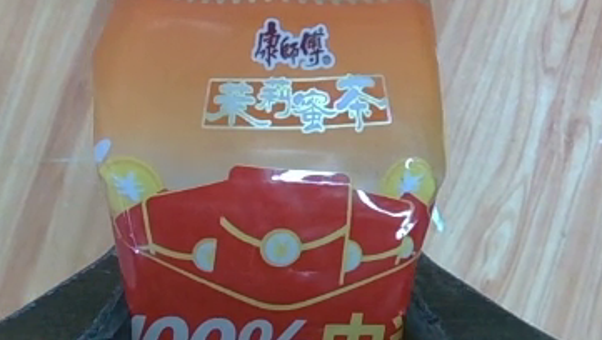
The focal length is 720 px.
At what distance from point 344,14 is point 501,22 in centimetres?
22.8

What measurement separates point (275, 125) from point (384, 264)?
0.02m

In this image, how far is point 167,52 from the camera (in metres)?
0.09

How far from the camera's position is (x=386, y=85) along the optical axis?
92 mm

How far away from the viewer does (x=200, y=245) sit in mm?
88

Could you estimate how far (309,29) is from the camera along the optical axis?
9.2 centimetres

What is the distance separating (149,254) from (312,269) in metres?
0.02

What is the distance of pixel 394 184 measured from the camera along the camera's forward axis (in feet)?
0.29

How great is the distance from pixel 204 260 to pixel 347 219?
1.8 centimetres

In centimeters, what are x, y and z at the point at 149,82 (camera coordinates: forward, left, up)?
(9.1, 1.9, 1.1)

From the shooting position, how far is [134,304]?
9.0cm

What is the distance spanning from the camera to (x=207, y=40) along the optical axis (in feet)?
0.30

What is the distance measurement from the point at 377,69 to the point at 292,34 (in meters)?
0.01

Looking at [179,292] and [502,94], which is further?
[502,94]

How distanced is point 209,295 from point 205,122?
0.070 feet

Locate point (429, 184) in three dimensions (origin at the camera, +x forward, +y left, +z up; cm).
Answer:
(9.2, -1.6, -0.2)

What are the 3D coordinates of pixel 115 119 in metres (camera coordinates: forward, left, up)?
(0.091, 0.024, 0.007)

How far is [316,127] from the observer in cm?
8.9

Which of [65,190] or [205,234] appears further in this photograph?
[65,190]

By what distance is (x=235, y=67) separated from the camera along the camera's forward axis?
0.09 meters

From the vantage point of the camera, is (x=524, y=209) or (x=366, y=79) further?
(x=524, y=209)
